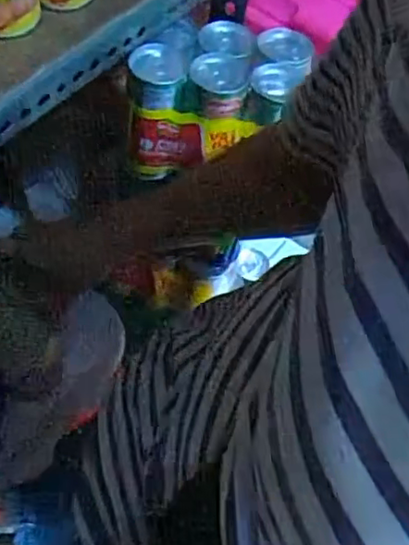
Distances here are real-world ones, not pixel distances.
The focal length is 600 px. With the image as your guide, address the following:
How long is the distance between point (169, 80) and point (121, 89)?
0.134ft

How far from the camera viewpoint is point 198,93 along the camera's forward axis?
497 millimetres

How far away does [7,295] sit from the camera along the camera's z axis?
0.594 meters

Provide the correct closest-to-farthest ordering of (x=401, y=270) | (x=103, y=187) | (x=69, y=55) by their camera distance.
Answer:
(x=401, y=270) → (x=69, y=55) → (x=103, y=187)

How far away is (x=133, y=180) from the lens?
57.5 cm

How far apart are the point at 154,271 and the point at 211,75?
22.5cm

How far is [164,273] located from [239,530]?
39.0 cm

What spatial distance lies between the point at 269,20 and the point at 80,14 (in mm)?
267

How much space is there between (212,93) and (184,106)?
0.026 meters

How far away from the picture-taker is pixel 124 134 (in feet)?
1.741

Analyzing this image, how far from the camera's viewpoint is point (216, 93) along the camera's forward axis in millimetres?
499

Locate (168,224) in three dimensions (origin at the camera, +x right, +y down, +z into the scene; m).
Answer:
(-0.037, -0.050, 0.613)

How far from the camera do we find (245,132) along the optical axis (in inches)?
20.61

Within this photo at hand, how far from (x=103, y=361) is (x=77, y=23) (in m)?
0.343

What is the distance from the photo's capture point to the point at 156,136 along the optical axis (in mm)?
534

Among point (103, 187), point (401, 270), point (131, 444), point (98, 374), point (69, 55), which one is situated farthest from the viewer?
point (98, 374)

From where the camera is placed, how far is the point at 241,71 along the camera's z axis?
1.659 ft

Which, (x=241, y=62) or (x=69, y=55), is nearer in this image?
(x=69, y=55)

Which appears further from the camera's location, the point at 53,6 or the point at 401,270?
the point at 53,6

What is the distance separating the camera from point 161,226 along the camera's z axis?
24.19 inches

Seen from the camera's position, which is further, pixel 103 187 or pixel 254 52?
pixel 103 187

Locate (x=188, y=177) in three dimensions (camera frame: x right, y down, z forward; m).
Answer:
(-0.016, -0.091, 0.574)

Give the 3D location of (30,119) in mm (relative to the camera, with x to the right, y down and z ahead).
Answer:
(-135, -118, 449)
